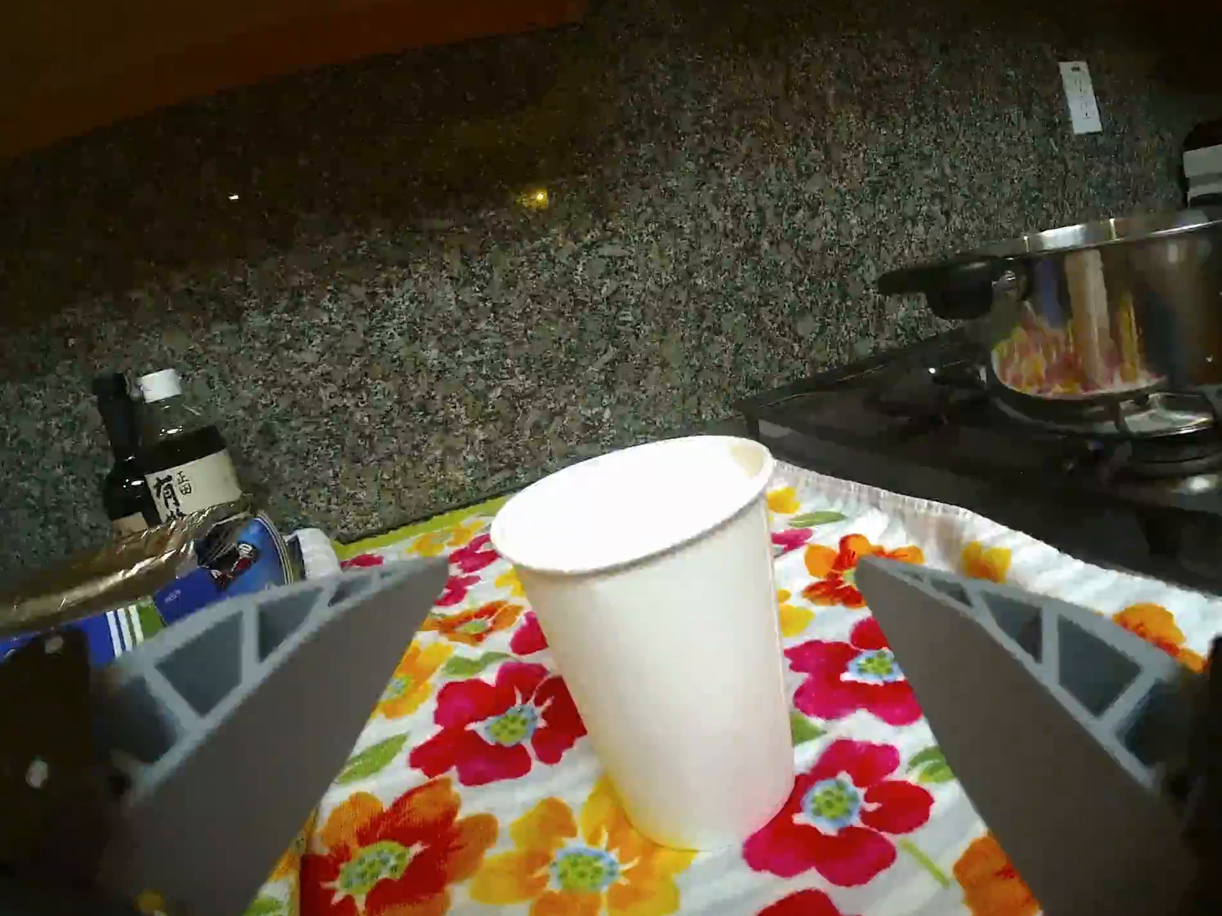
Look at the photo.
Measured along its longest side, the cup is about 5 inches.
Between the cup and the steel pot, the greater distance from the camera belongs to the steel pot.
